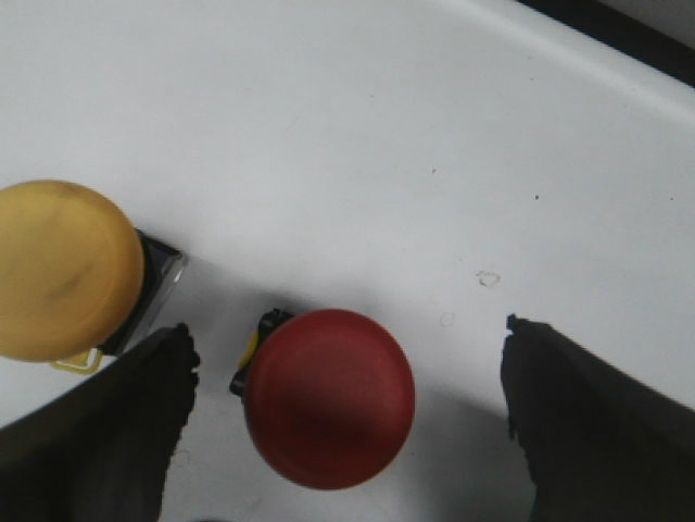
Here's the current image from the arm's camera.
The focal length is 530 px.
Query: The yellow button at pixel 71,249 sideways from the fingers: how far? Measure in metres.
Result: left by 0.058
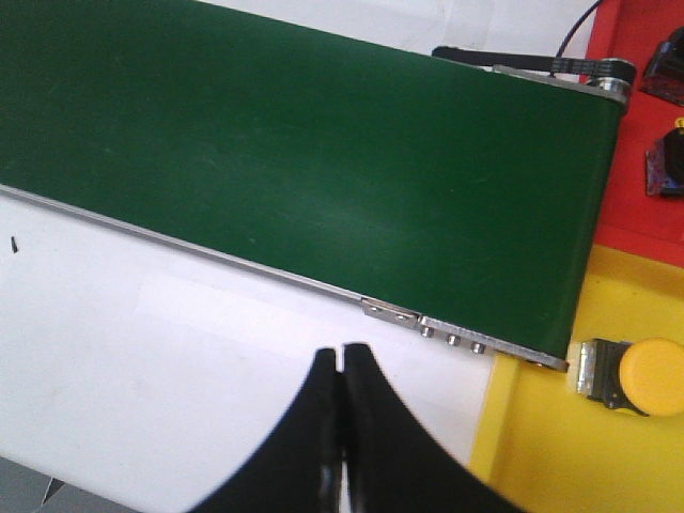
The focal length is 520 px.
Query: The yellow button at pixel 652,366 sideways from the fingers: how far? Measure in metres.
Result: right by 0.150
